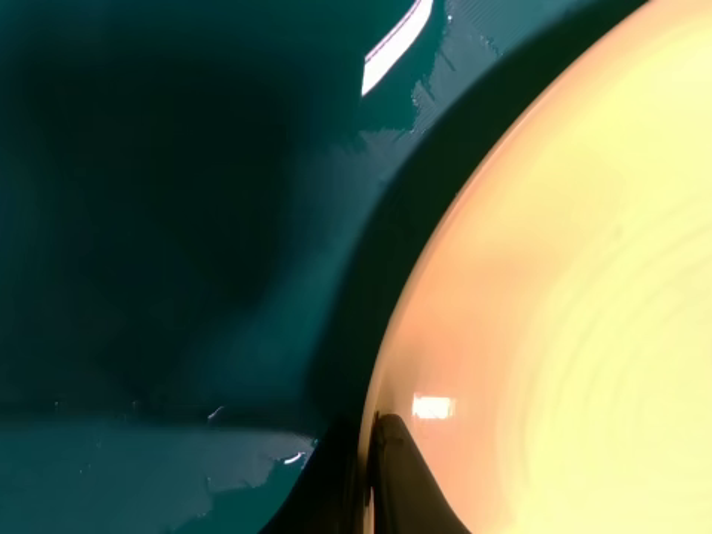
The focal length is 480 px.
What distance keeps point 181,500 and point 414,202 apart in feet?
0.248

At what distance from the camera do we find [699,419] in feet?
0.368

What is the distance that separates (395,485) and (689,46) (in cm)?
9.1

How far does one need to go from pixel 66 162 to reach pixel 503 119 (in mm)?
74

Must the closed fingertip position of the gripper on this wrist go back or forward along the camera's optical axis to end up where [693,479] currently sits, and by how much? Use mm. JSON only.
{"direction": "forward", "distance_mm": 22}

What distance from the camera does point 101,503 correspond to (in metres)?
0.095

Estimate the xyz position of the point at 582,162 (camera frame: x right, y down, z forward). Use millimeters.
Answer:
(42, -19, 88)

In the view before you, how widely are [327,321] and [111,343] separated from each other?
1.52 inches

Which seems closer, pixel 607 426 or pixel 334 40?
pixel 334 40

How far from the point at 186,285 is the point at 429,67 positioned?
5.6cm

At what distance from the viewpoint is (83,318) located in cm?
8.5

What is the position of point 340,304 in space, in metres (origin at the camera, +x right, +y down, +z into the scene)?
(-0.003, 0.007, 0.089)

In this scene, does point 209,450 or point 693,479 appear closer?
point 209,450

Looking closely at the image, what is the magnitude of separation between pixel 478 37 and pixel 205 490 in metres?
0.100

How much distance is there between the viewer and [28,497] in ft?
0.304

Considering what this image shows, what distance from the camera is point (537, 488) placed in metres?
0.109

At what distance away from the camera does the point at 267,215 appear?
84mm

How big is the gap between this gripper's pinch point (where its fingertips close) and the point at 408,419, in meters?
0.010

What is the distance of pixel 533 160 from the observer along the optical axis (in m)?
0.087

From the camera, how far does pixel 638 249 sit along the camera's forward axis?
9.6 centimetres

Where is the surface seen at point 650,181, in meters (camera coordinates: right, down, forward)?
(0.057, -0.017, 0.092)

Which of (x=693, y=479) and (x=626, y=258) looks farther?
(x=693, y=479)

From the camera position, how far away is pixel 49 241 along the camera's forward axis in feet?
0.264

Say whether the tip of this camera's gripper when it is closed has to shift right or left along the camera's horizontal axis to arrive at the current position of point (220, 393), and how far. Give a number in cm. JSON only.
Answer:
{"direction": "left", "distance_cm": 2.7}

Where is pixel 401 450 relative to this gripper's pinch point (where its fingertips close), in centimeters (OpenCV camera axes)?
(0.6, -0.5, -1.9)
